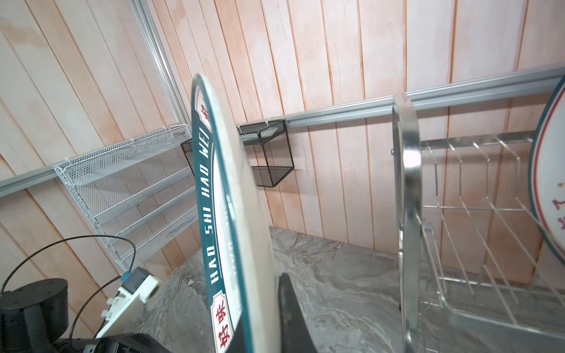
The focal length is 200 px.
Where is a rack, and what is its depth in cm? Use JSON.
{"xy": [130, 183], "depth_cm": 63.8}
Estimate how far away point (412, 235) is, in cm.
16.5
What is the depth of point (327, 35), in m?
0.425
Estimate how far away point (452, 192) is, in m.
0.407
